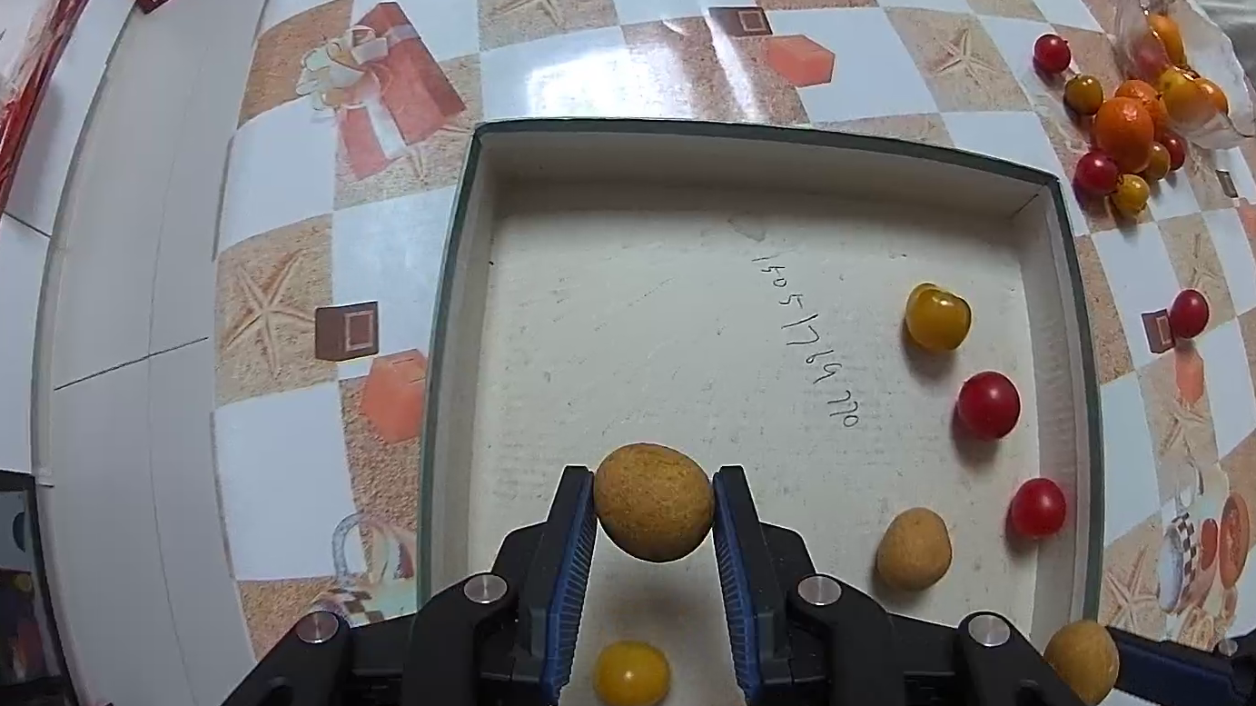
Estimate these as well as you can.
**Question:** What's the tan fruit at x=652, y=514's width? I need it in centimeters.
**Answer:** 2.4 centimeters.

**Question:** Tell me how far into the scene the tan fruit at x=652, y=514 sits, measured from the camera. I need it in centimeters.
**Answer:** 10.6 centimeters.

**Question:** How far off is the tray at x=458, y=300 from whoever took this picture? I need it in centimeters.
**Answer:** 15.7 centimeters.

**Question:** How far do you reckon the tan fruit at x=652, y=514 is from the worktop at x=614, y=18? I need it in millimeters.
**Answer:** 208 millimeters.

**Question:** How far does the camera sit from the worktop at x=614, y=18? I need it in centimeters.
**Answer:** 21.8 centimeters.

